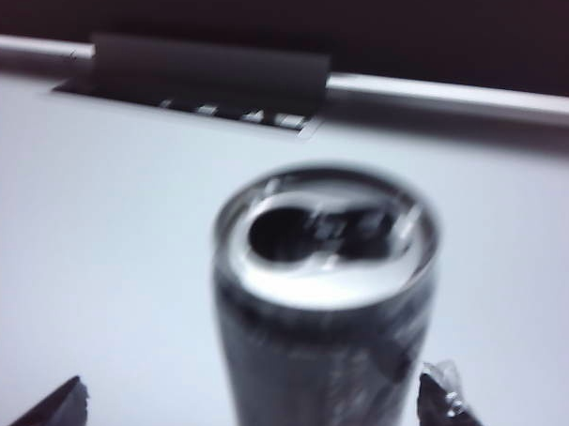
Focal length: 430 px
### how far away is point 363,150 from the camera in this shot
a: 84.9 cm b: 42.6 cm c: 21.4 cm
b

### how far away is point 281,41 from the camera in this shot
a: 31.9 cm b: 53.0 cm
b

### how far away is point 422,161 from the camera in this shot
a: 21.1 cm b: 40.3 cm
b

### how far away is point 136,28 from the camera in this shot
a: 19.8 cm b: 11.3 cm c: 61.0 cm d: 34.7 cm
c

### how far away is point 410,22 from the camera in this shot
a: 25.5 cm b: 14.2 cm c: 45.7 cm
c

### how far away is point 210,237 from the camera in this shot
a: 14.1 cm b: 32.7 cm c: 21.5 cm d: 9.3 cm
b

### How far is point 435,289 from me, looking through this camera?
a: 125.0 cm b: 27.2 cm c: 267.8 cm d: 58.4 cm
b

